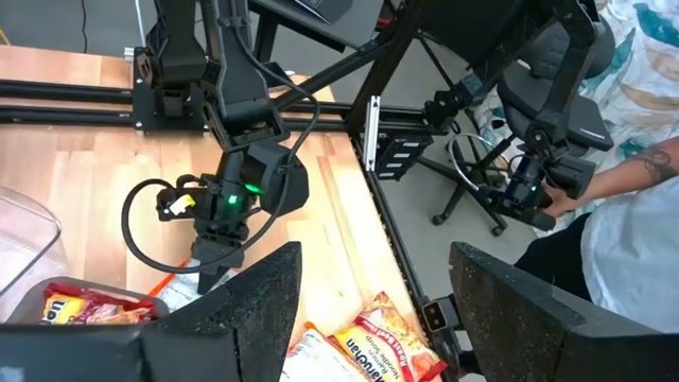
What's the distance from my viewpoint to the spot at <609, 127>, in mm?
It's 2144 mm away.
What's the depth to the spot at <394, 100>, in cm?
Looks like 253.1 cm.
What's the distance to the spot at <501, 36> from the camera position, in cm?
The camera is 67.8 cm from the spot at <501, 36>.
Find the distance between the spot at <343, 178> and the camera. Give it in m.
Approximately 0.705 m.
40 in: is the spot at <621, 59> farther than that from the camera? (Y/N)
Y
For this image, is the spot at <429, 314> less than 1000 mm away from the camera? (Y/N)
Y
